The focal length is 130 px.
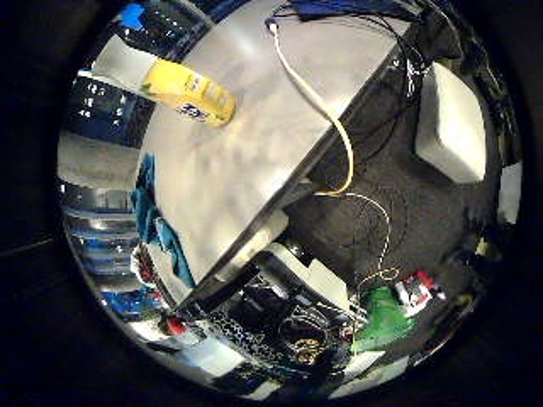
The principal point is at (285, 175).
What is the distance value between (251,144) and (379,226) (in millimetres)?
878

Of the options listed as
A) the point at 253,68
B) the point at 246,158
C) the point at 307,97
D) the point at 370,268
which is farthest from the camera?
the point at 370,268

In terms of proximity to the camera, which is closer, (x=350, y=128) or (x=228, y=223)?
(x=228, y=223)

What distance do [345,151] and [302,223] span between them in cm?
55.3

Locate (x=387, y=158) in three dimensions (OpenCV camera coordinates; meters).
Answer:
(0.628, -0.078, 0.679)

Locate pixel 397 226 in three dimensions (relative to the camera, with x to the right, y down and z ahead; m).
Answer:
(0.698, 0.356, 0.609)

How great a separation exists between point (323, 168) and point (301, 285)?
26.51 inches

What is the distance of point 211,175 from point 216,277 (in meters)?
0.565

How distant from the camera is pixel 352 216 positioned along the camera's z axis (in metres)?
0.725

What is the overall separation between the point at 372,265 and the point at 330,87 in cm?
102.8

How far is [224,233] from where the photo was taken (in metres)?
0.177

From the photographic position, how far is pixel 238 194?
0.173 meters

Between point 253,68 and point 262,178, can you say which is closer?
point 262,178

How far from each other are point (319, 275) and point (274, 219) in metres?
0.395

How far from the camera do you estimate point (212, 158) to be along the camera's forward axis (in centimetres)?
20.1

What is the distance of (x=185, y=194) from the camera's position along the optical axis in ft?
0.743

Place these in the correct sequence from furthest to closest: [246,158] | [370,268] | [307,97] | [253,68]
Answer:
[370,268] → [253,68] → [246,158] → [307,97]

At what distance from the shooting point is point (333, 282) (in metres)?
0.529

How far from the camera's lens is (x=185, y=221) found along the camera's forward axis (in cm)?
22.2

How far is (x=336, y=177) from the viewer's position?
78.5 cm

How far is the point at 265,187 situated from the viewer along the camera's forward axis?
159mm

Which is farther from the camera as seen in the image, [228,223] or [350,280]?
[350,280]

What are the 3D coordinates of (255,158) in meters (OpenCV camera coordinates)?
(-0.045, -0.017, 0.169)
